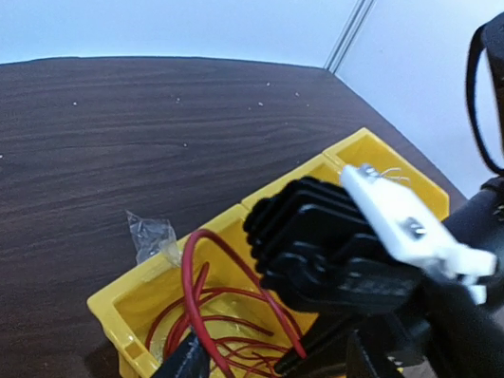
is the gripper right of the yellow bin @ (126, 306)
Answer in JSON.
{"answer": true}
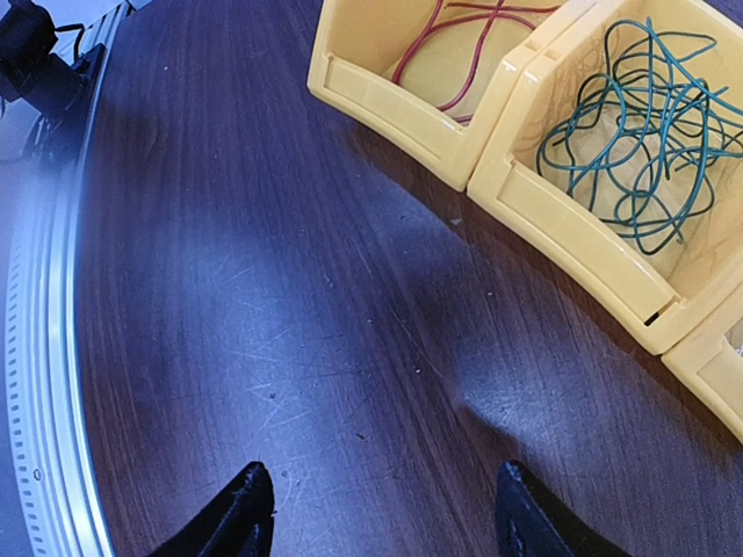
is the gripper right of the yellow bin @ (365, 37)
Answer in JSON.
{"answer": true}
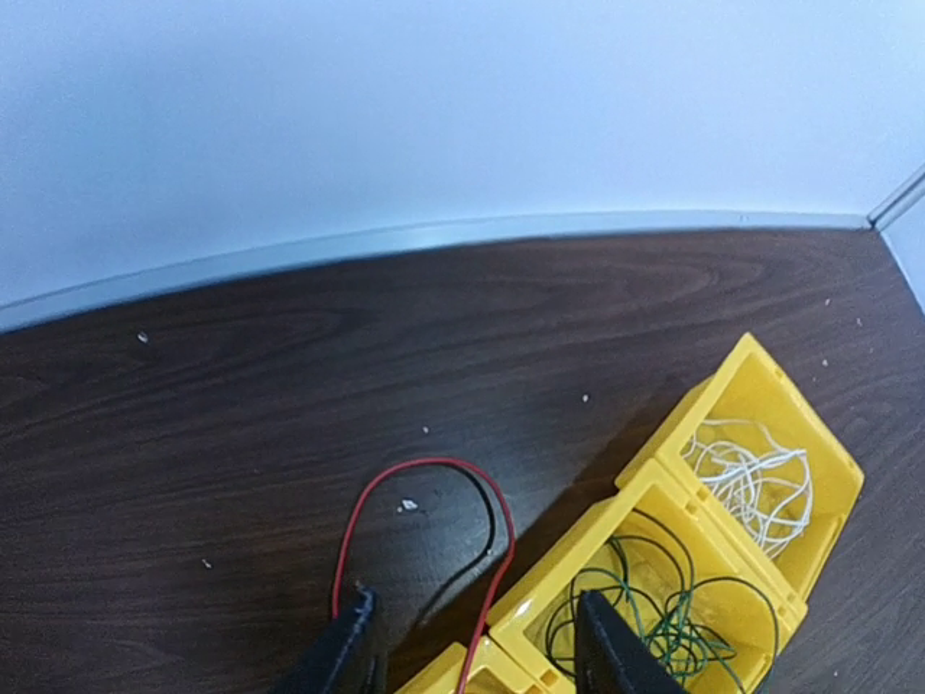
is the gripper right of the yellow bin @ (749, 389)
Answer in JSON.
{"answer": false}
